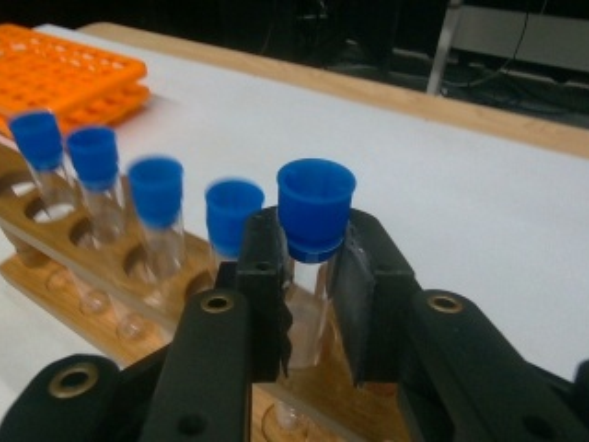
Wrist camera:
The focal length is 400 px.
### If the blue cap at pixel (155, 170) must end up exactly halfway across the photo, which way does it travel, right or left?
right

### Suppose the blue cap at pixel (155, 170) gets flicked horizontally so it crosses the whole picture before leaving. Does it go left or right?
right

